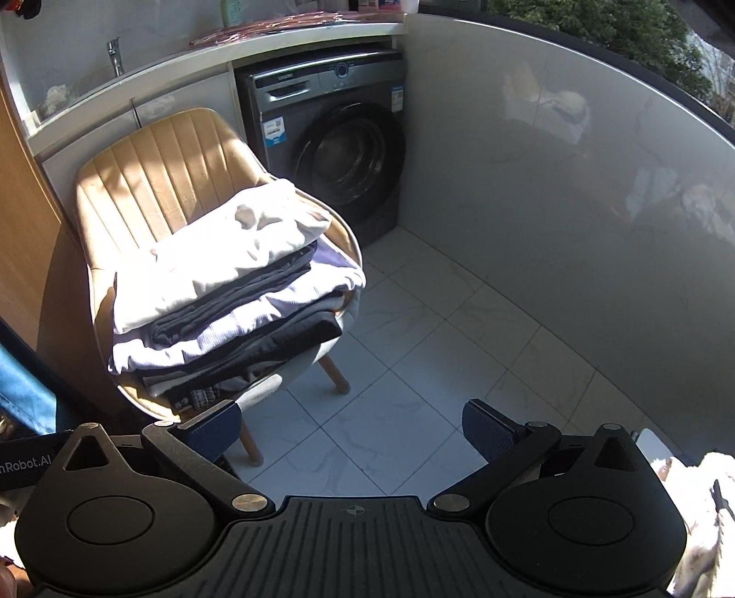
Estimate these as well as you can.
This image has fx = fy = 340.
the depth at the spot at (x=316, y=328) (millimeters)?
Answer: 620 mm
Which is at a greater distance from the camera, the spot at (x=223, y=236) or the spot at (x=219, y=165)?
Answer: the spot at (x=219, y=165)
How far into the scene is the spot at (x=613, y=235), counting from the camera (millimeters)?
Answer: 787 mm
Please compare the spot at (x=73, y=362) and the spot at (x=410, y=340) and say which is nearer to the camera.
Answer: the spot at (x=73, y=362)
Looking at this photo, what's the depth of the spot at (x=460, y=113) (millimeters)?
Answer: 936 mm
